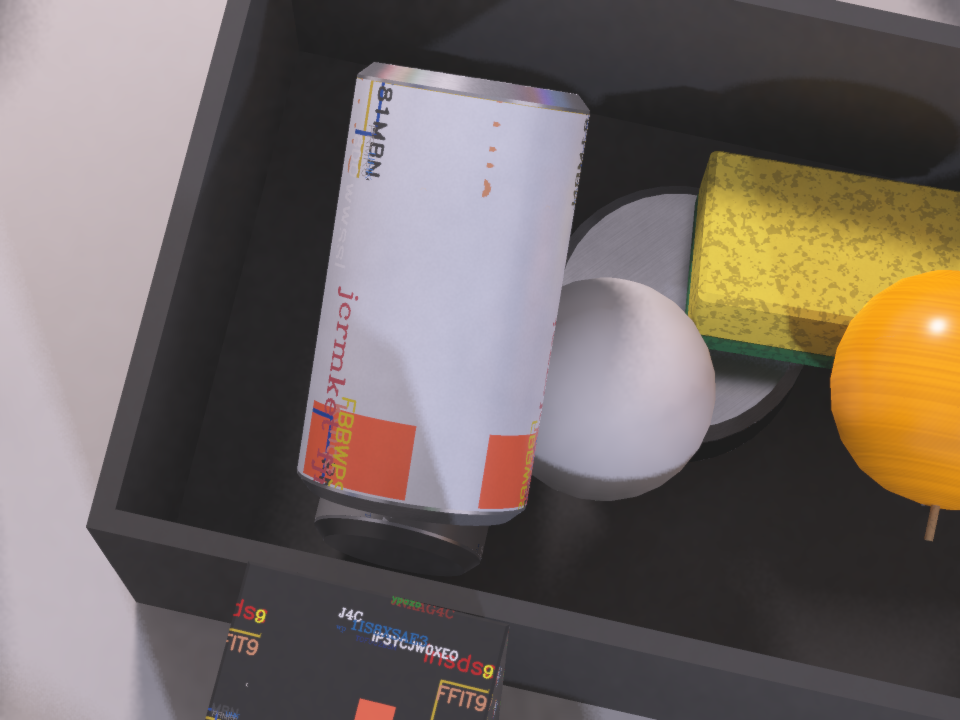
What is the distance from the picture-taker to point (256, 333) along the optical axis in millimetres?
878

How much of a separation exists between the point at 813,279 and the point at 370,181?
0.498 feet

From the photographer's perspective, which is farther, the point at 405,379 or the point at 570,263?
the point at 570,263

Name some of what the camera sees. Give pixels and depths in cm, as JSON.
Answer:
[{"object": "can", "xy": [441, 295], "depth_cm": 72.7}]

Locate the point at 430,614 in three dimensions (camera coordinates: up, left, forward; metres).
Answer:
(-0.062, 0.012, 0.654)

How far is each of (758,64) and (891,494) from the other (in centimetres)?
14.8

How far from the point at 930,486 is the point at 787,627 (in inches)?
4.61

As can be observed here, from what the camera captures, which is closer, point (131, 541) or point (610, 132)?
point (131, 541)

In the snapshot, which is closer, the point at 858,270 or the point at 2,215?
the point at 858,270

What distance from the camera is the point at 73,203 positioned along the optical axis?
0.892 m

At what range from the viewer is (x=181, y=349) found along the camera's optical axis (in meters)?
0.796

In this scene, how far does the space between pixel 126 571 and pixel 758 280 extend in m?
0.208

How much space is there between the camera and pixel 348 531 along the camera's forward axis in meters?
0.815

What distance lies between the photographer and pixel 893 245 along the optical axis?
0.819m

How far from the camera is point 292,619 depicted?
654mm

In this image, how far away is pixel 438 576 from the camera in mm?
857

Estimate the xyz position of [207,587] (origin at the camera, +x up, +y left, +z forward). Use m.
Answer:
(-0.067, 0.081, 0.796)

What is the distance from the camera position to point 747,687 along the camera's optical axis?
29.57 inches
